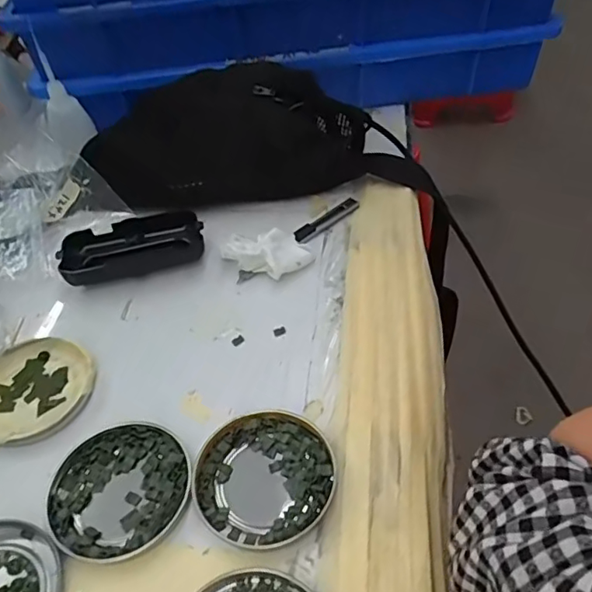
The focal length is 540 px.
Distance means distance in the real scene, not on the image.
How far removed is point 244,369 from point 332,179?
0.206m

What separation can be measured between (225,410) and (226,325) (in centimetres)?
7.2

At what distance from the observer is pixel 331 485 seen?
297mm

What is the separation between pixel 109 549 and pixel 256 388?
0.405ft

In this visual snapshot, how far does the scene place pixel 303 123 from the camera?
455 mm

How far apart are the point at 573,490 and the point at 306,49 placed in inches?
18.79

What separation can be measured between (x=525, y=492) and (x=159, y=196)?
0.384 metres

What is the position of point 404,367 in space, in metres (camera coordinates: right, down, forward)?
(0.071, 0.047, 0.356)

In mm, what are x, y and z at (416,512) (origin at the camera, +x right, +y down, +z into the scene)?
(65, 116, 290)

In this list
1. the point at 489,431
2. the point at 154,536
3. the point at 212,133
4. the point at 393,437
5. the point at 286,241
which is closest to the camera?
the point at 154,536

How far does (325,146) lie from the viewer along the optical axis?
0.468 metres

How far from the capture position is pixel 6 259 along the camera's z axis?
0.435 meters

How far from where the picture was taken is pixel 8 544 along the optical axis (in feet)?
0.958

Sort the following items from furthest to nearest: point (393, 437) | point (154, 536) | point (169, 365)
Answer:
point (169, 365), point (393, 437), point (154, 536)

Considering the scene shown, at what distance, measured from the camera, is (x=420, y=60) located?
0.555 m

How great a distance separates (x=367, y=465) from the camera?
12.10 inches

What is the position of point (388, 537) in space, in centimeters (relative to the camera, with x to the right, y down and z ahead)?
(4.8, 12.6, 28.2)

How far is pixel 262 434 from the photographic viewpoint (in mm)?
325

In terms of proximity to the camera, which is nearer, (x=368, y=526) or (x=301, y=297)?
(x=368, y=526)

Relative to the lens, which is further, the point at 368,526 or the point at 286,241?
the point at 286,241

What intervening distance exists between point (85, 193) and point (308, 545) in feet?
1.172

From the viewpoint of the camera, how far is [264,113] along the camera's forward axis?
45.3cm

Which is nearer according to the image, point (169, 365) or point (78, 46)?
point (169, 365)
